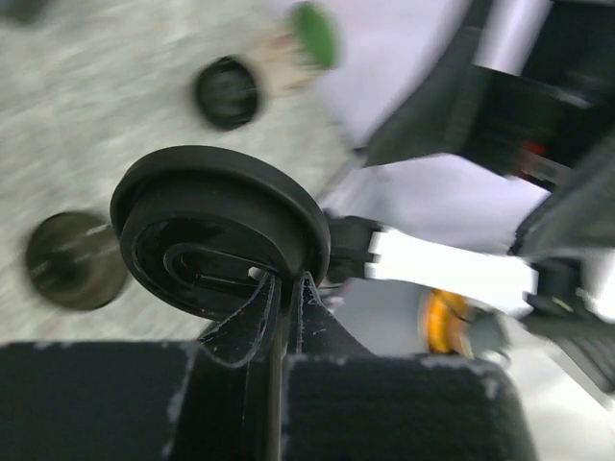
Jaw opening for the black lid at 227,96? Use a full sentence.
The width across the black lid at 227,96 works out to 84 mm.
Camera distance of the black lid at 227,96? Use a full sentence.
The distance from the camera to the black lid at 227,96 comes out to 497 mm.
